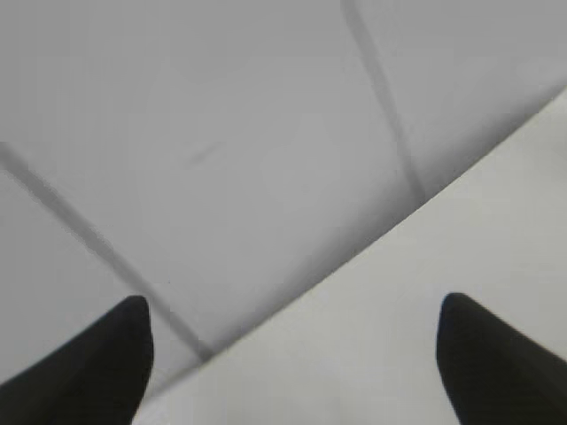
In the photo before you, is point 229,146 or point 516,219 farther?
point 516,219

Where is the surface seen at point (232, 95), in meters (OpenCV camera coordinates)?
(-0.049, -0.098, 0.416)

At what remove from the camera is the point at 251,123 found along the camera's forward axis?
438 millimetres

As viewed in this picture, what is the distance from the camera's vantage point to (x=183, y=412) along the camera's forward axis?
18.49 inches

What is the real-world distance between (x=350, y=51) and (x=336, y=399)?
35.5cm

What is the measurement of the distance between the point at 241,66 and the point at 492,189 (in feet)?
1.246

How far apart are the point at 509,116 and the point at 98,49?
0.569 meters

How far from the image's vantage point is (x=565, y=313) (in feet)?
1.380

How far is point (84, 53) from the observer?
34.1cm

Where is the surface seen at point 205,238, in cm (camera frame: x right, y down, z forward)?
(-8.2, 4.3, 46.3)

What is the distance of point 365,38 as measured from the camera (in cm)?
47.2

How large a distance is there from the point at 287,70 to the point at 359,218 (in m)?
0.227

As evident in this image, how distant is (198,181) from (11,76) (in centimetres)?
17.5

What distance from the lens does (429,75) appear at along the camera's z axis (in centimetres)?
54.6

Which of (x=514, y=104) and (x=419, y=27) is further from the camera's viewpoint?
(x=514, y=104)

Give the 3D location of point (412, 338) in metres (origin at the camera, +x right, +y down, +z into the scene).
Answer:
(0.132, 0.144, 0.449)

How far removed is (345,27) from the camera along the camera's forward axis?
0.454 metres

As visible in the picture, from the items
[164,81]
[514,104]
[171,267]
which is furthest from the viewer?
[514,104]

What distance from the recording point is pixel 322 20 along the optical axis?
1.434 ft

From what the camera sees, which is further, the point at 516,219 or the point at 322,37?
the point at 516,219

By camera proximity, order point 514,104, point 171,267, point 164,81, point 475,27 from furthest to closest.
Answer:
point 514,104
point 475,27
point 171,267
point 164,81

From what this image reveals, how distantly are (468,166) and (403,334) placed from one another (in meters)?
0.315

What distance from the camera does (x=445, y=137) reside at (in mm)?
612
